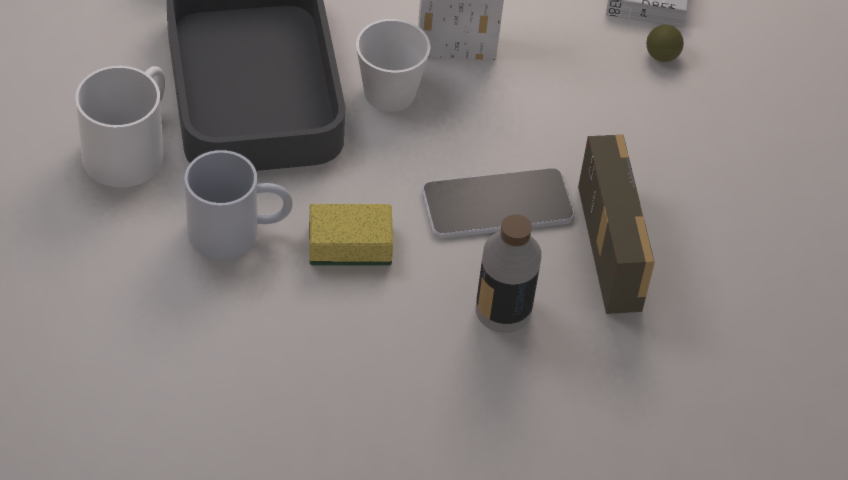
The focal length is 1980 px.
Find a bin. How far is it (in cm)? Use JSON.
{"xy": [257, 80], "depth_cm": 221.5}
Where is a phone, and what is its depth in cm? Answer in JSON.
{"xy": [496, 201], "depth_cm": 211.9}
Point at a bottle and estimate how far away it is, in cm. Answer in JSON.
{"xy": [508, 276], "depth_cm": 194.8}
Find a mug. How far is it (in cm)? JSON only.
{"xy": [229, 219], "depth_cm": 201.0}
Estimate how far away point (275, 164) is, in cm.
213.3
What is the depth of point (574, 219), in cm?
212.1
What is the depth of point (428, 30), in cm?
222.4
